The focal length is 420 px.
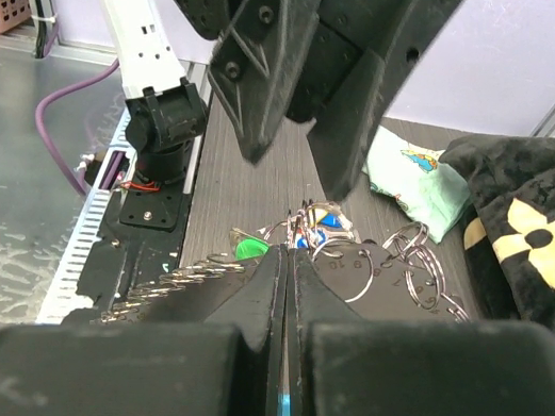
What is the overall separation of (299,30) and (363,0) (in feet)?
0.18

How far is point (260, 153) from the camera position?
151mm

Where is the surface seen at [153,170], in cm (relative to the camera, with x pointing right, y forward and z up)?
(-16.2, 55.7, 4.9)

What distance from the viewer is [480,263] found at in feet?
1.80

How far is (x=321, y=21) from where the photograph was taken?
0.20 meters

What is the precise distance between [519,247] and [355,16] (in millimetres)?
386

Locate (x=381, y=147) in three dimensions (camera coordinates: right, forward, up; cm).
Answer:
(17.3, 68.5, 10.0)

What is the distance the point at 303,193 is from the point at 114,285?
29.5cm

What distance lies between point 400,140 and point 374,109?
580mm

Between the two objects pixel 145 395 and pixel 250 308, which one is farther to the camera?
pixel 250 308

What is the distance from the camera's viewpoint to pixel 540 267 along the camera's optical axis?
1.442ft

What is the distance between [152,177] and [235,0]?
32.5 centimetres

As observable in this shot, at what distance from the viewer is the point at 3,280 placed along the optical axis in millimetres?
460

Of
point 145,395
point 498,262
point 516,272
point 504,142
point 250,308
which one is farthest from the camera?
point 504,142

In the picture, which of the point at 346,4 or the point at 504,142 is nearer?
the point at 346,4

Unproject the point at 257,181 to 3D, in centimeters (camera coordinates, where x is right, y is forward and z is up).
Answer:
(-3.0, 63.5, 4.0)

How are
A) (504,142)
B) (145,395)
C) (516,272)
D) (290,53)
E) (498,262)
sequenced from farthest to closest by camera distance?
(504,142)
(498,262)
(516,272)
(290,53)
(145,395)

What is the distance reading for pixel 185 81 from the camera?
49.2cm

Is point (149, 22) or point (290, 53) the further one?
point (149, 22)

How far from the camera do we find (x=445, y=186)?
65.9 cm

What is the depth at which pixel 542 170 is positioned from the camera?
1.669 ft

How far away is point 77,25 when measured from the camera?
74.6cm

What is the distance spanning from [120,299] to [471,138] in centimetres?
52.8
